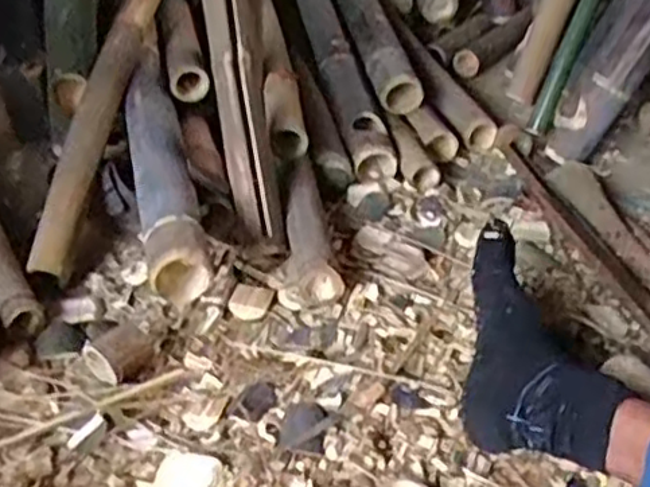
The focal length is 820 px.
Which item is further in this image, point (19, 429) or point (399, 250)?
point (399, 250)

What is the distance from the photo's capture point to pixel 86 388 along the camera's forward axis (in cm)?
79.4

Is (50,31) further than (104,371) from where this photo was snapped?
Yes

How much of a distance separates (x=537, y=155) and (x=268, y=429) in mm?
649

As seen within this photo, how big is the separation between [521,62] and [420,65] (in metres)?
0.182

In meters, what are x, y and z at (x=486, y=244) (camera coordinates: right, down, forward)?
(0.163, 0.001, 0.820)

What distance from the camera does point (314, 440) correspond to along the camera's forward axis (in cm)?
73.3

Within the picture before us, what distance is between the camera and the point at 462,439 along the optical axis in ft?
2.460

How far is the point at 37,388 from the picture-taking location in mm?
792

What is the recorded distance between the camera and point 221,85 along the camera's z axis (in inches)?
38.05

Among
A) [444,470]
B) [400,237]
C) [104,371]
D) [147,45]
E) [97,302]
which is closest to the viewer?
[444,470]

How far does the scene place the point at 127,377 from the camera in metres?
0.775

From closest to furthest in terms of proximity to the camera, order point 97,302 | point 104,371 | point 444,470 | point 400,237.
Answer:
point 444,470
point 104,371
point 97,302
point 400,237

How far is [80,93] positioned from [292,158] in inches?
11.72

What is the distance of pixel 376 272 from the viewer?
94.1cm

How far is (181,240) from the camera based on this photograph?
2.669 ft

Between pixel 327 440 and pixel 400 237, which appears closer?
pixel 327 440

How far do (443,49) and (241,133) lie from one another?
0.638 m

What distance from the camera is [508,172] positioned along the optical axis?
1182 mm

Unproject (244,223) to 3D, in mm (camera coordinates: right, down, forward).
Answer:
(-94, -23, 952)

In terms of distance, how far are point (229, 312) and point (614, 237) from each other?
48.4cm

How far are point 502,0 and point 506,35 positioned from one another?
145 mm

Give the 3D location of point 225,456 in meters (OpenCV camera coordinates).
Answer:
(-0.088, 0.188, 0.721)
